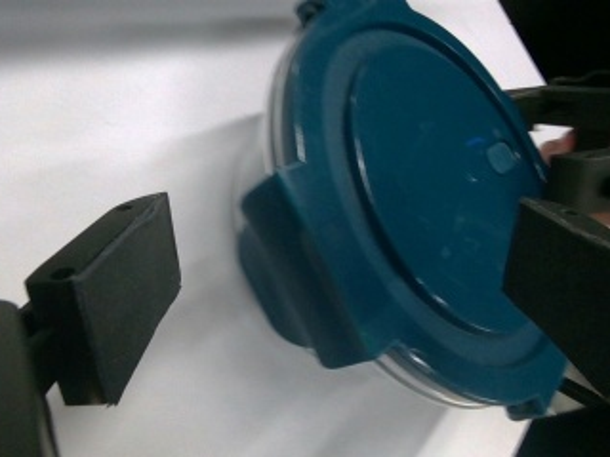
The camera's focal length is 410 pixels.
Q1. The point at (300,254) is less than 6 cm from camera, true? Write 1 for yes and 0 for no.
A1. 0

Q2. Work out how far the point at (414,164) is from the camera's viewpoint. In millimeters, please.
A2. 127 mm

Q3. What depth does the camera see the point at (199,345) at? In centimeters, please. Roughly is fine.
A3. 14 cm

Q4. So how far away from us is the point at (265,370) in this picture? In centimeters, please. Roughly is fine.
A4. 15 cm

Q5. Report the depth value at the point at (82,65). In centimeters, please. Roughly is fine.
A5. 15 cm

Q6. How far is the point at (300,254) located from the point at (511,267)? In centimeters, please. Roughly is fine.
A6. 5 cm

